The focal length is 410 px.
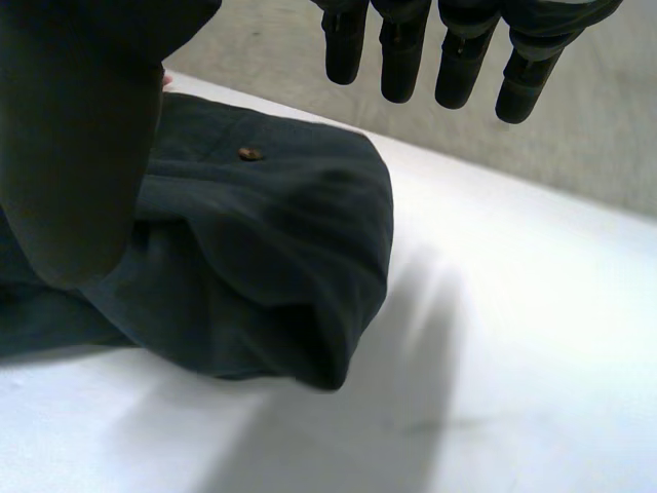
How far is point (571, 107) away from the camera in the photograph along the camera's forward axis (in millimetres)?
536

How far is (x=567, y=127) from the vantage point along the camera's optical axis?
1.793 ft

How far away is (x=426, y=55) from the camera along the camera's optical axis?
587 millimetres

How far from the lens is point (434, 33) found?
57.1 centimetres

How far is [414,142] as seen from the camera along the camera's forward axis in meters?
0.642

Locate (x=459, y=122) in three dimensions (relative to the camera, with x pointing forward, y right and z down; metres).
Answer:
(0.604, 0.201, -0.180)

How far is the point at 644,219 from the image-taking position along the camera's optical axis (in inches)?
21.09

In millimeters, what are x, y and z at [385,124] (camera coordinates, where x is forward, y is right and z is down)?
(654, 98, -191)

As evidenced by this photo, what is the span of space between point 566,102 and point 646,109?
0.090 metres

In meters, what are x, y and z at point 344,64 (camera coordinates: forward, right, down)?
(0.148, 0.007, -0.065)

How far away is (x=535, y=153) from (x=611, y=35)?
16.0 centimetres

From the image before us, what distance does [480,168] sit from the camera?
58.7cm

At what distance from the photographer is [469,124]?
598 mm

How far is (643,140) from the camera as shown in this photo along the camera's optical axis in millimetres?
517

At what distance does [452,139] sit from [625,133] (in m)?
0.220
